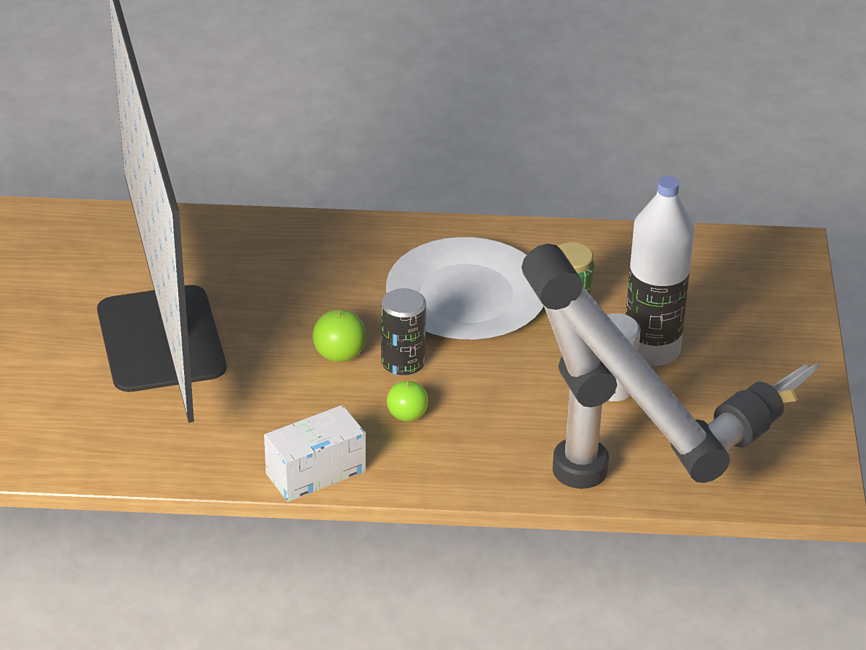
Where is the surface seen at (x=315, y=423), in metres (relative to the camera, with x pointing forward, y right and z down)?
(3.167, -0.165, 0.139)

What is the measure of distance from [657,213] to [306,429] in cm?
59.2

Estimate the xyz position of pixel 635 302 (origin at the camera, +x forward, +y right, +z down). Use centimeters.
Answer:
(333.3, 30.0, -3.4)

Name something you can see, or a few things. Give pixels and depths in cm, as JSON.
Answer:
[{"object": "bottle", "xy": [660, 273], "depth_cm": 327.6}, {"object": "can", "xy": [403, 331], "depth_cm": 330.3}]

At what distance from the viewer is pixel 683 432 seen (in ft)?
10.050

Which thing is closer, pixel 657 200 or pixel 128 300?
pixel 657 200

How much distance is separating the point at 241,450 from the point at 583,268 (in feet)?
1.940

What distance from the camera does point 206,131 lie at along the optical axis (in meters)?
5.115

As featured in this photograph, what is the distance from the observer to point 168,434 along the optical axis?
10.691ft

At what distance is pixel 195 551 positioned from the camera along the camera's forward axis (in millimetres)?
4106

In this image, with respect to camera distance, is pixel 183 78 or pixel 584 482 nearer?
pixel 584 482

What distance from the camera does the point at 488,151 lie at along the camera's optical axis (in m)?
5.074

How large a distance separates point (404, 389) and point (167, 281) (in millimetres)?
388

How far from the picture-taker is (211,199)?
4919 mm

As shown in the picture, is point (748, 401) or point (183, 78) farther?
point (183, 78)

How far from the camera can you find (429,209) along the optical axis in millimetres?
4906

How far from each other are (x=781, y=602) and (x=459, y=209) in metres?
1.284

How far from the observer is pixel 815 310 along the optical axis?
11.476ft
